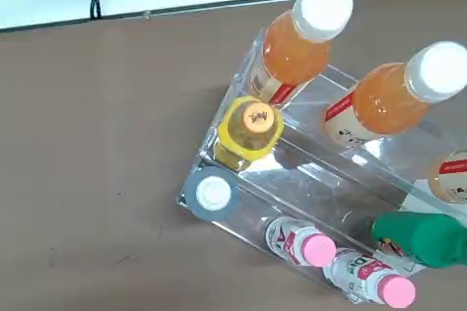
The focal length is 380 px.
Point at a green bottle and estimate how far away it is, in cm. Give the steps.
Location: (434, 240)
Edges: (436, 266), (441, 213)
Apparent size = √((441 − 436)² + (266 − 213)²) = 53 px
True size ≈ 6.1 cm
Depth = focal length × true size ÷ apparent size = 380 × 6.1 ÷ 53 = 43.7 cm
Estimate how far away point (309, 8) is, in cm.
27.0
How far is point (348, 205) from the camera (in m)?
0.614
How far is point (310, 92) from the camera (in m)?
0.459
